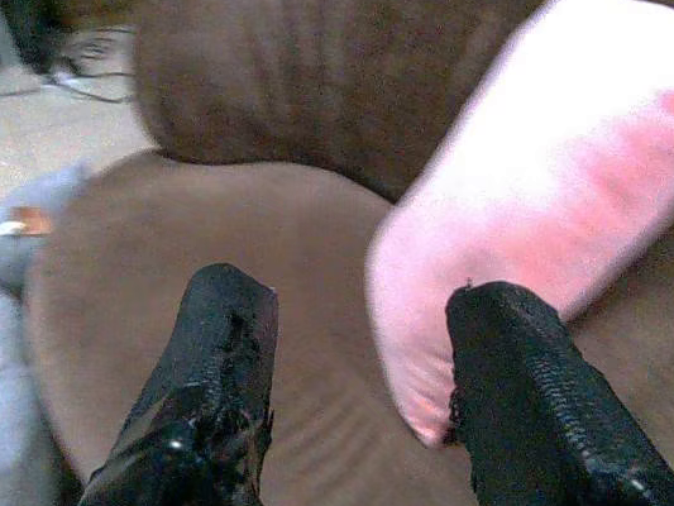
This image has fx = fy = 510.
Give me the range from the camera to the pink pillow at column 551, row 168. Tell me briefly.
The depth is 36.5cm.
Give me the range from the camera to the surface at column 519, row 163. Tell me briefly.
The depth is 38.7cm.
Give me the range from the camera to the surface at column 634, row 3. Tell me briefly.
The depth is 40.9cm.
Give me the range from the camera to the surface at column 343, row 172. Tell me briefly.
The depth is 84.1cm.
Give me the range from the camera to the surface at column 391, row 281. Tell me briefly.
The depth is 52.0cm.
Give me the range from the camera to the surface at column 573, row 396. Tell me briefly.
The depth is 6.5cm.
Tell me how far into the scene the surface at column 89, row 316 sits, measured from the camera. Tell me briefly.
It's about 57.1cm away.
